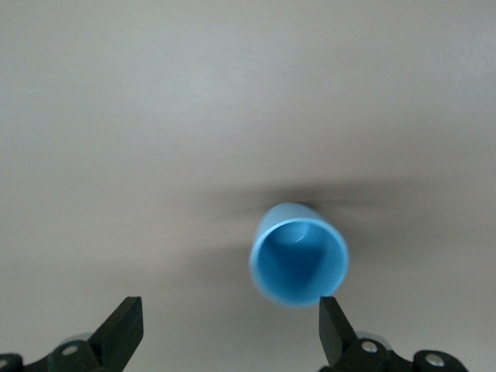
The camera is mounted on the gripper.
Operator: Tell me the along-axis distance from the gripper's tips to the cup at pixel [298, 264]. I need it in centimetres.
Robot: 14 centimetres
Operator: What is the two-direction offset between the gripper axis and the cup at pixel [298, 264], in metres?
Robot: 0.06 metres right; 0.03 metres down
